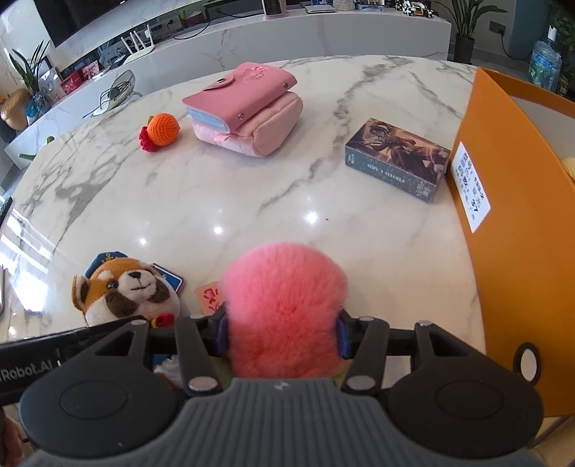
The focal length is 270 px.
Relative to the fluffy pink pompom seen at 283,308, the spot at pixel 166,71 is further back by 1.089 meters.
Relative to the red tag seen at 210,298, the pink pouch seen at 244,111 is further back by 0.035 meters.
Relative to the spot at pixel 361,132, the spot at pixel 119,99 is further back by 0.845 meters.
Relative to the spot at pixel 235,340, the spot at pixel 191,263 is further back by 0.112 meters.
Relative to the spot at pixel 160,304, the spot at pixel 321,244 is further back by 0.050 meters.
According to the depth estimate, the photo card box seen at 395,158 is 0.208 meters from the camera.
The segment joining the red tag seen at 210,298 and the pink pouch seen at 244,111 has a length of 0.168 meters.
